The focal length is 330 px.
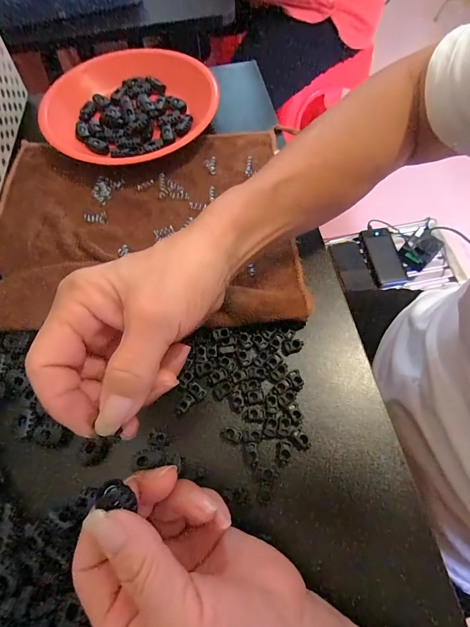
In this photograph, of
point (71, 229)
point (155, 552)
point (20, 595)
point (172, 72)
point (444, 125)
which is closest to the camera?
point (155, 552)

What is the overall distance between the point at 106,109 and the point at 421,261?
70.9 cm

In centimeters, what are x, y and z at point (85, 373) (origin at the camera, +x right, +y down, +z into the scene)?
(-8.2, 3.3, 18.1)

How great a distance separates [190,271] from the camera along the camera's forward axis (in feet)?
0.564

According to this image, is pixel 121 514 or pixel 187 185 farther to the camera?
pixel 187 185

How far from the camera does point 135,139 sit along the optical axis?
35.4cm

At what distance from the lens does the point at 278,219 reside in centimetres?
22.4

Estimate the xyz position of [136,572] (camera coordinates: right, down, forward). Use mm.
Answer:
(-42, 110, 139)

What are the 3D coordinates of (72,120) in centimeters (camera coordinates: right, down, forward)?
(-18.3, -21.7, 36.9)

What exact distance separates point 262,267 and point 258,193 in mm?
99

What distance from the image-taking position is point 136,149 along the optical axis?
35.0cm

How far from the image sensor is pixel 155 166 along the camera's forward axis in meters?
0.346

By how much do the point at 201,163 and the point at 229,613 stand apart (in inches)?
14.03

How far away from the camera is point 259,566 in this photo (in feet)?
0.560

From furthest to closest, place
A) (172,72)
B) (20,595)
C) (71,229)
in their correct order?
(172,72), (71,229), (20,595)

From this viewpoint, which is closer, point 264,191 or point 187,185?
point 264,191

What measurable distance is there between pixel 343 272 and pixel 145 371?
708 mm

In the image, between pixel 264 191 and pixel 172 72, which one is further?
pixel 172 72

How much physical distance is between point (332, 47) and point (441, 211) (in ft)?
1.609

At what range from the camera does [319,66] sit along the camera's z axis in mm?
858

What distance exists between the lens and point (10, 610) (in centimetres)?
18.5

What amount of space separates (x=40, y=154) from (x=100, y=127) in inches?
2.82

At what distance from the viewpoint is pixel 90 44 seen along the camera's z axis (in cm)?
52.1
